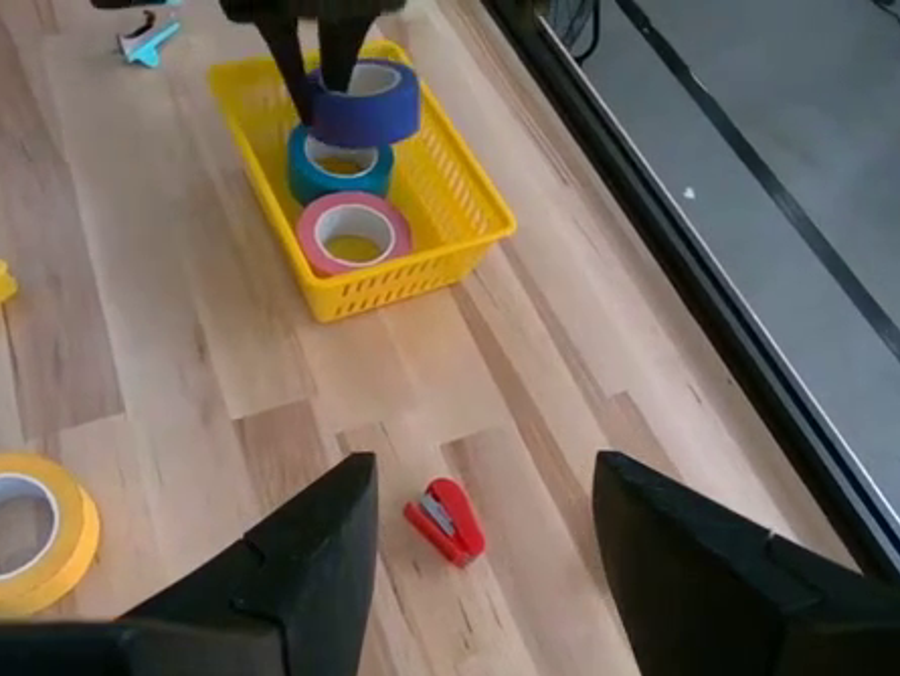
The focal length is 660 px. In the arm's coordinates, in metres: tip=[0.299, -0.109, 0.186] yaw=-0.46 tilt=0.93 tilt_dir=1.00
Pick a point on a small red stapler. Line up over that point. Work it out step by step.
Small red stapler: pixel (441, 515)
Where the gripper would land: (383, 658)
Offset right in the picture ≈ 0.023 m
Offset up in the picture ≈ 0.058 m
Picture right, in the arm's axes = (cos(yaw), sin(yaw)) = (cos(-0.46), sin(-0.46)) = (0.896, -0.444)
Picture up, in the arm's axes = (-sin(yaw), cos(yaw)) = (0.444, 0.896)
Move = offset right * picture right + offset up * picture up = 0.023 * (0.896, -0.444) + 0.058 * (0.444, 0.896) = (0.046, 0.042) m
Target = tip + move = (0.299, -0.109) + (0.046, 0.042) = (0.345, -0.067) m
Length of the move = sqrt(0.046^2 + 0.042^2) = 0.062 m
Already lined up (within 0.02 m)? 0.062 >= 0.02, so no
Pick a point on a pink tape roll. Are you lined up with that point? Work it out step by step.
Pink tape roll: pixel (346, 213)
Where the gripper would land: (383, 658)
Offset right in the picture ≈ -0.031 m
Offset up in the picture ≈ 0.217 m
Picture right, in the arm's axes = (cos(yaw), sin(yaw)) = (cos(-0.46), sin(-0.46)) = (0.896, -0.444)
Picture up, in the arm's axes = (-sin(yaw), cos(yaw)) = (0.444, 0.896)
Move = offset right * picture right + offset up * picture up = -0.031 * (0.896, -0.444) + 0.217 * (0.444, 0.896) = (0.069, 0.208) m
Target = tip + move = (0.299, -0.109) + (0.069, 0.208) = (0.368, 0.099) m
Length of the move = sqrt(0.069^2 + 0.208^2) = 0.219 m
Lined up (within 0.02 m)? 0.219 >= 0.02, so no
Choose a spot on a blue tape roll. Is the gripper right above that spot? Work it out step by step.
Blue tape roll: pixel (365, 118)
Where the gripper would land: (383, 658)
Offset right in the picture ≈ -0.027 m
Offset up in the picture ≈ 0.237 m
Picture right, in the arm's axes = (cos(yaw), sin(yaw)) = (cos(-0.46), sin(-0.46)) = (0.896, -0.444)
Picture up, in the arm's axes = (-sin(yaw), cos(yaw)) = (0.444, 0.896)
Move = offset right * picture right + offset up * picture up = -0.027 * (0.896, -0.444) + 0.237 * (0.444, 0.896) = (0.081, 0.224) m
Target = tip + move = (0.299, -0.109) + (0.081, 0.224) = (0.380, 0.115) m
Length of the move = sqrt(0.081^2 + 0.224^2) = 0.238 m
Lined up (within 0.02 m)? 0.238 >= 0.02, so no
